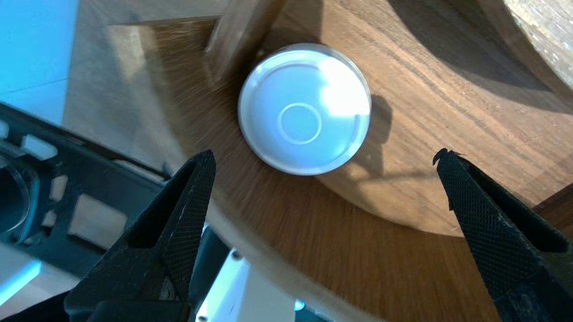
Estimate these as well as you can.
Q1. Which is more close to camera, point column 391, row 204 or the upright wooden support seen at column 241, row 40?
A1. upright wooden support seen at column 241, row 40

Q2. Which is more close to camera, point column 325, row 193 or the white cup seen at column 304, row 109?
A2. white cup seen at column 304, row 109

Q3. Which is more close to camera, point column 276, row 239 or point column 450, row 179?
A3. point column 450, row 179

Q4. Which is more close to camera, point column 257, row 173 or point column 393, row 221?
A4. point column 257, row 173

